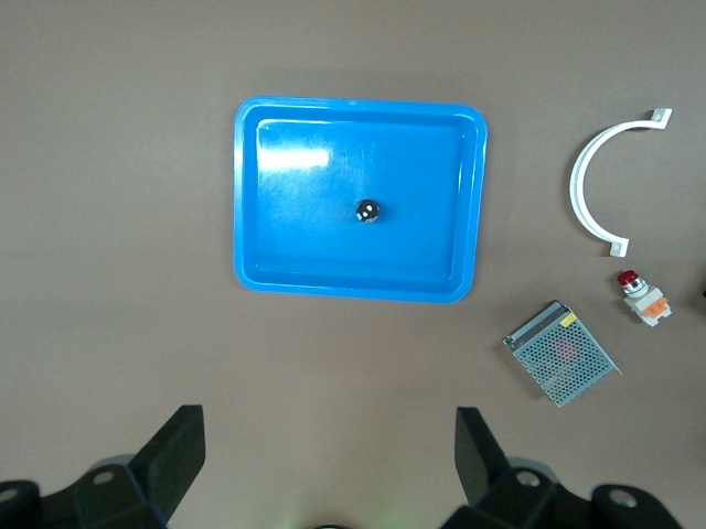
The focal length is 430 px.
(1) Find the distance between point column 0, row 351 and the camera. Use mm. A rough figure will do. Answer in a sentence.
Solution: Relative to the camera, point column 0, row 351 sits at a depth of 673 millimeters.
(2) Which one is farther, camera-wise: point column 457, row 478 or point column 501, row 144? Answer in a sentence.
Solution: Of point column 457, row 478 and point column 501, row 144, the camera is farther from point column 457, row 478.
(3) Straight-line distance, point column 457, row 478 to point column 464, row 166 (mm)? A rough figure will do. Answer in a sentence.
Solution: A string stretched from point column 457, row 478 to point column 464, row 166 would measure 483 millimeters.
